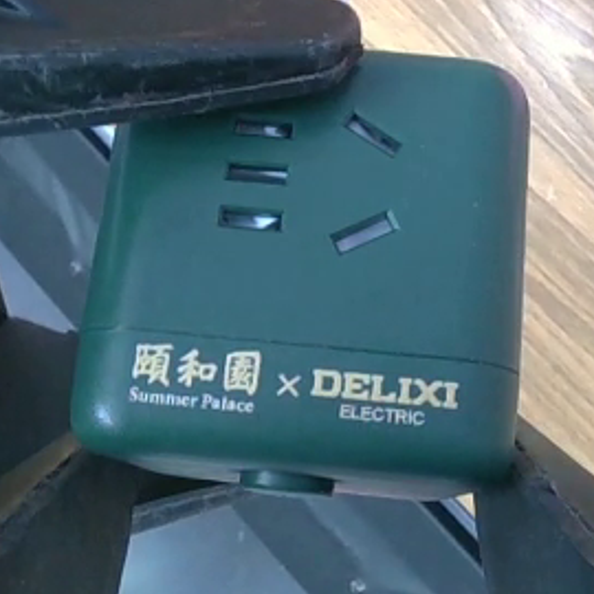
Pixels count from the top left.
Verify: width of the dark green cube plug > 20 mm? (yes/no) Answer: yes
